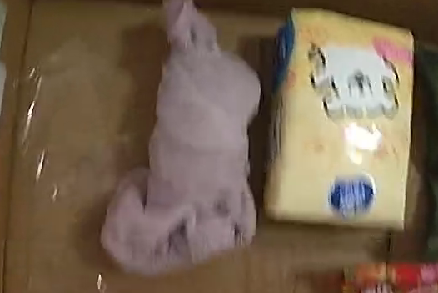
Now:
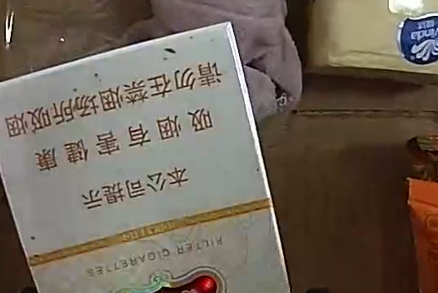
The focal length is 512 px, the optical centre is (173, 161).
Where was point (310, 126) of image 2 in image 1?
[263, 255]
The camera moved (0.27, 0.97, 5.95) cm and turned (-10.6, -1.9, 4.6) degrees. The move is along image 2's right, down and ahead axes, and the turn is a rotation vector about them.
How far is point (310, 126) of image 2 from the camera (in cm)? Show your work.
Same point in image 1: (263, 255)
Lens distortion: small
With the camera's turn undone = (263, 255) rotated by (10.6, 1.9, -4.6) degrees = (283, 152)
Parallax in x = 283 - 310 = -27 px
Pixels from centre = 283 - 173 = 110 px
Depth = (focal length * move right - pixels from centre * move ahead) / parallax = (512 * 0.27 - 110 * 5.95) / (-27) = (138.24 - 654.5) / (-27) = -516.26 / (-27) = 19.1 cm
